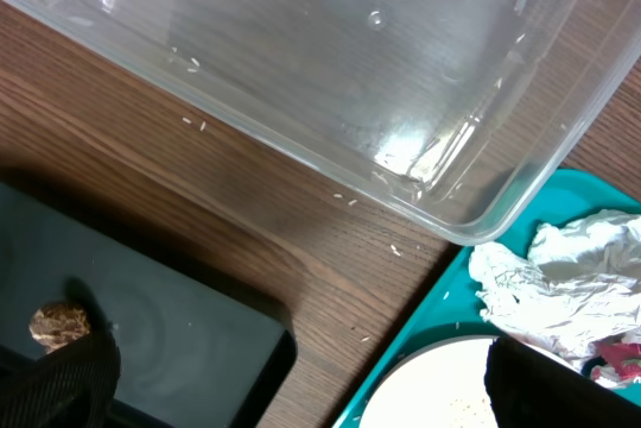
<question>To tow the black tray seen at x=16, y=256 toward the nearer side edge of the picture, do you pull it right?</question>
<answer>no</answer>
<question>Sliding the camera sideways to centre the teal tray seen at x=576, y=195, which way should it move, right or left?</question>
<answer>right</answer>
